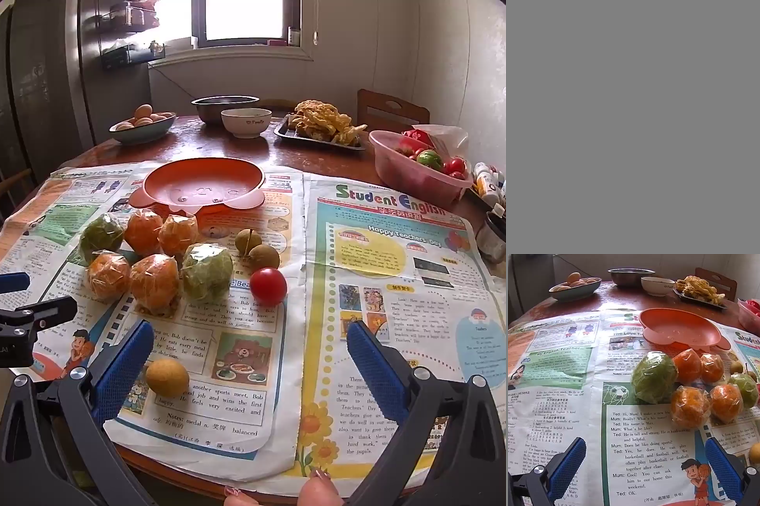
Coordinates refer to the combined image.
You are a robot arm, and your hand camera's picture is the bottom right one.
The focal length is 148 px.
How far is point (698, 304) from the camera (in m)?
0.405
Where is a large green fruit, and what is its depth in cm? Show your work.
Pixel: (654, 377)
Opposite edges: (642, 400), (667, 355)
Size in the image = √((667 - 642)² + (400 - 355)²) = 51 px
Real size ≈ 5.2 cm
Depth = focal length × real size / size in the image = 148 × 5.2 / 51 = 15.1 cm
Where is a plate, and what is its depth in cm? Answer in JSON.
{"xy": [681, 327], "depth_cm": 26.6}
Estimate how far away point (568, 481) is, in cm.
7.5
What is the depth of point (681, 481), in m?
0.120
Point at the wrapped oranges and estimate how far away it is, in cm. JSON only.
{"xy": [689, 405], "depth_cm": 13.0}
